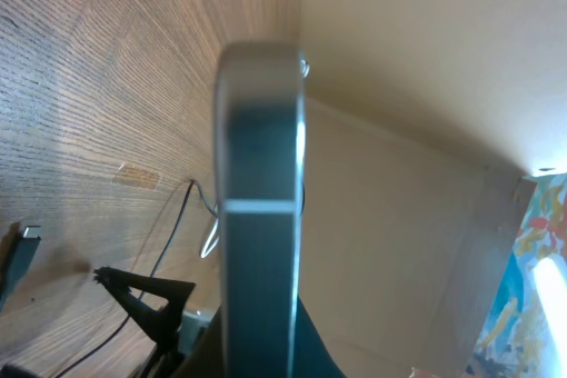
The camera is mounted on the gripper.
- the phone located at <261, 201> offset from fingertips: right 0.1 centimeters, up 4.6 centimeters, back 2.5 centimeters
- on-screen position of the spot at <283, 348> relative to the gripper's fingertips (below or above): below
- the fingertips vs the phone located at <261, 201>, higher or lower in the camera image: lower
